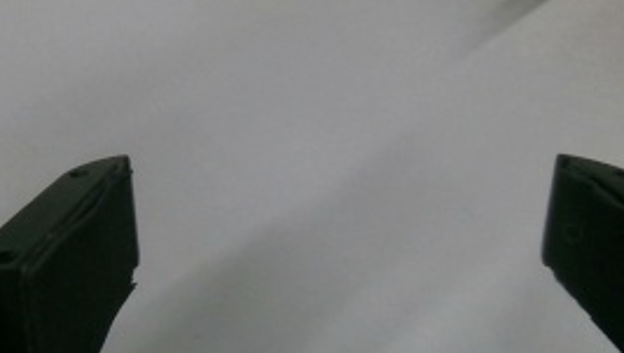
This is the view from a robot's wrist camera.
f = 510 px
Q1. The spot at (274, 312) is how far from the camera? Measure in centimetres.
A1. 13.5 cm

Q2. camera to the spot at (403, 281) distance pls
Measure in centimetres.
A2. 14.3 cm

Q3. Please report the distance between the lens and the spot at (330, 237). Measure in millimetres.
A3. 146 mm

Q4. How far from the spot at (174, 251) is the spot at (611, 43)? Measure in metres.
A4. 0.177 m

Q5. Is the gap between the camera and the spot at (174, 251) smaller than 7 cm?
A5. no

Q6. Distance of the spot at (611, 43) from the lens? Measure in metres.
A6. 0.195 m

